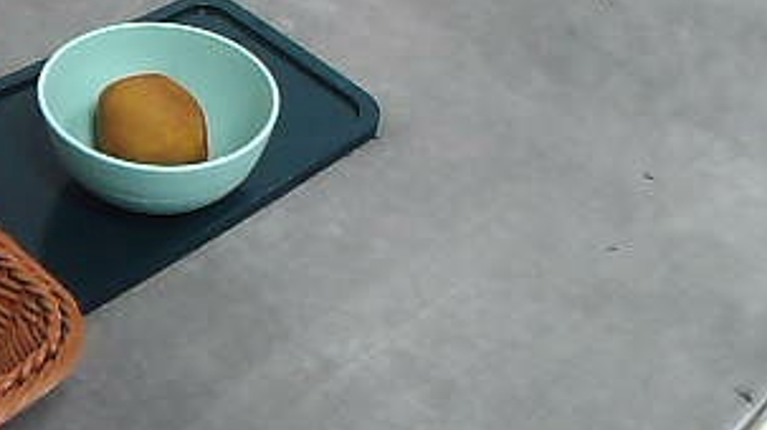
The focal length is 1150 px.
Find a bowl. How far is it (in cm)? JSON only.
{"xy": [236, 89], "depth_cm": 61.5}
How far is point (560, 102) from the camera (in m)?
0.73
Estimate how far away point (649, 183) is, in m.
0.68
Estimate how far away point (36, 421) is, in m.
0.49
